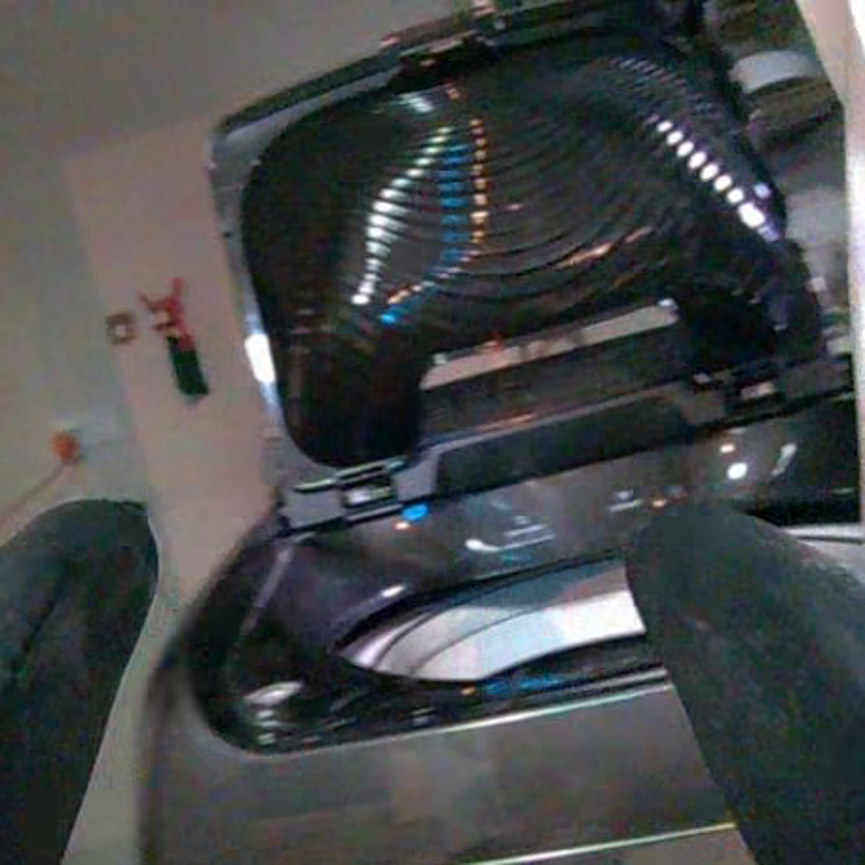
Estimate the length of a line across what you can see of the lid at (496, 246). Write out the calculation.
True size ~ 46.2 cm
Endpoints: (243, 306), (773, 181)
Size in pixels = sqrt((773 - 243)**2 + (306 - 181)**2) = 545 px
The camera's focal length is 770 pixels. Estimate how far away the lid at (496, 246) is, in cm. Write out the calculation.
Depth = focal length * true size / size in pixels = 770 * 46.2 / 545 = 65.3 cm
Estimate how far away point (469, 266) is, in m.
0.659
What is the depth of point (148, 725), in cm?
35.4
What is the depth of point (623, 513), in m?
0.706
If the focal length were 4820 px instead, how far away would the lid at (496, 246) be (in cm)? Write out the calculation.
Depth = focal length * true size / size in pixels = 4820 * 46.2 / 545 = 408.6 cm
